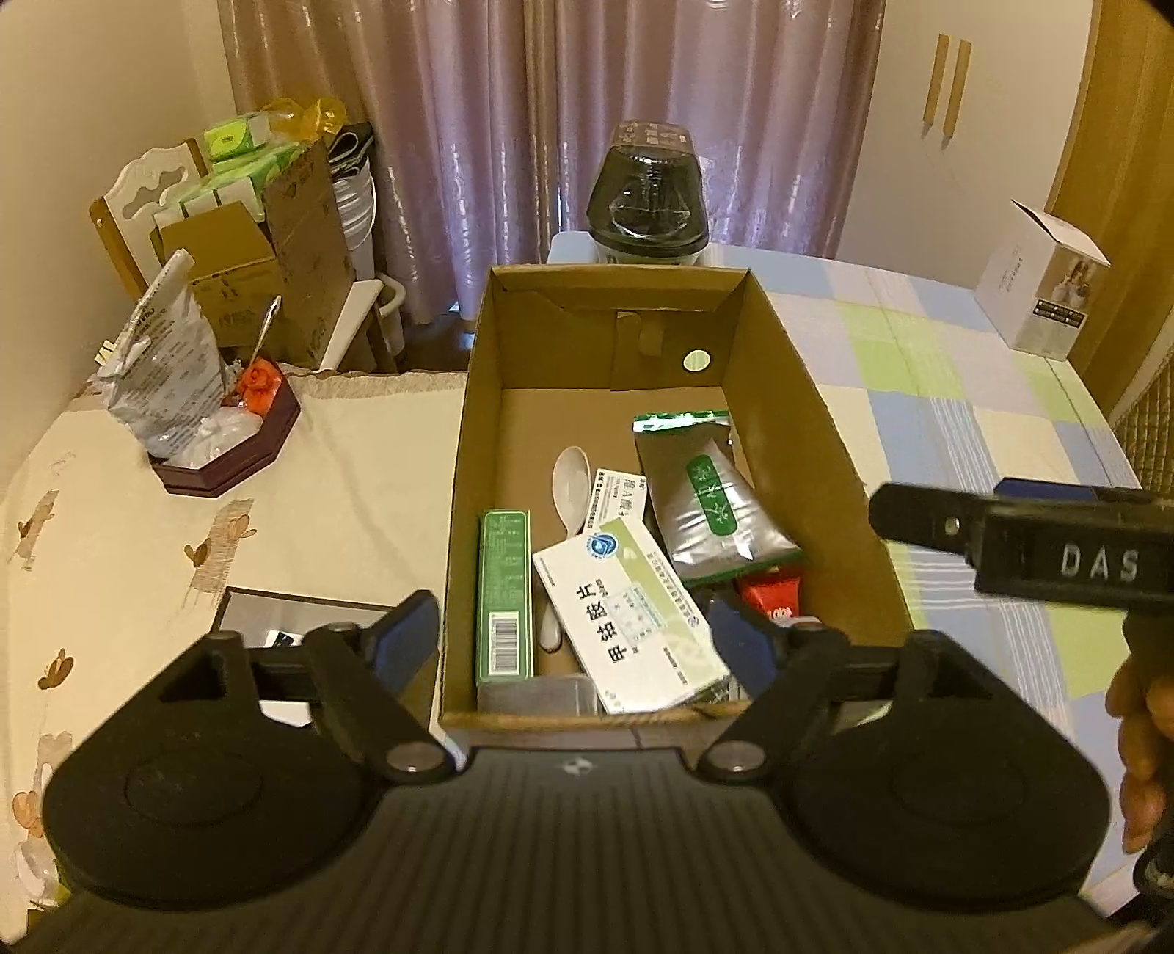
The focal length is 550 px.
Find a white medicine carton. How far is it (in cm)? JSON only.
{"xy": [632, 617], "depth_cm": 30.0}
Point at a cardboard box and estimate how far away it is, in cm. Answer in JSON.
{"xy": [800, 412], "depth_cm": 33.7}
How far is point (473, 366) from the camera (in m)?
0.332
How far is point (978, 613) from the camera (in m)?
0.346
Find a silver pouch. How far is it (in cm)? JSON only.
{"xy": [712, 507], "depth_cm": 34.4}
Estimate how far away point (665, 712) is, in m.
0.195
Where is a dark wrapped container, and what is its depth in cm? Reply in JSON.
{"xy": [650, 202], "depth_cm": 48.7}
